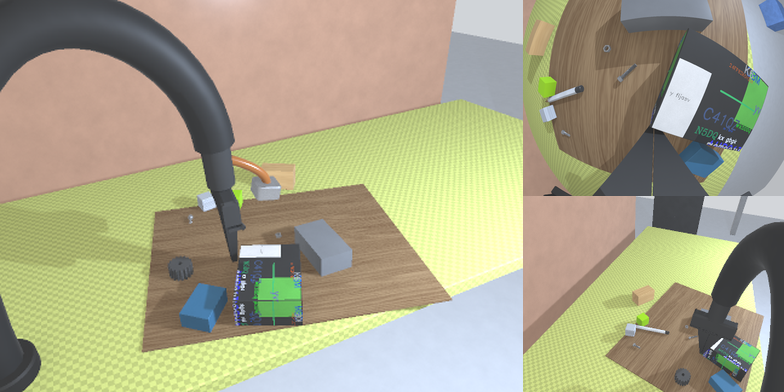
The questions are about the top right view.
viewer distance to the point at (x=549, y=146): 18cm
Euclidean the bolt located at (x=626, y=73)–the point at (x=615, y=12): 10cm
farther object (the block located at (x=665, y=15) | the pencil located at (x=566, y=93)): The pencil
the nut located at (x=605, y=47) distance to camera: 13cm
the point at (x=615, y=12)-the box located at (x=709, y=95) closer to camera: The box located at (x=709, y=95)
